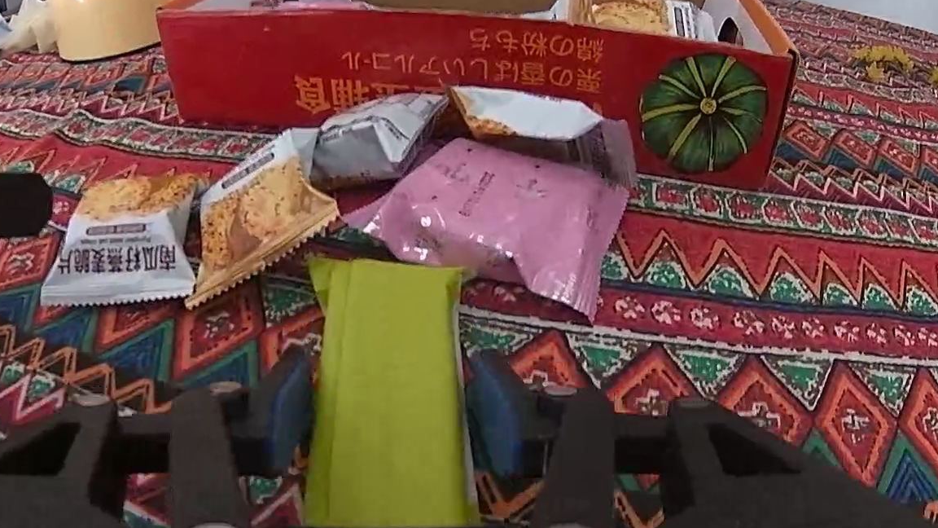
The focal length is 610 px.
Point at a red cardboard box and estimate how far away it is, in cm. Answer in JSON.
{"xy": [259, 59], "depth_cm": 29.8}
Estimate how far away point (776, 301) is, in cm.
18.8
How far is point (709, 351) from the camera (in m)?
0.17
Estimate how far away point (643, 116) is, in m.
0.25
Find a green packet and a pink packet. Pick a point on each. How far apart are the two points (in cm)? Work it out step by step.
Green packet: pixel (390, 442), depth ≈ 11.0 cm
Pink packet: pixel (498, 214), depth ≈ 21.0 cm
Offset in the image plane ≈ 5.8 cm
Depth offset = 21.0 − 11.0 = 10.0 cm
Distance = √(offset in the image plane² + depth offset²) = √(5.8² + 10.0²) = 11.6 cm
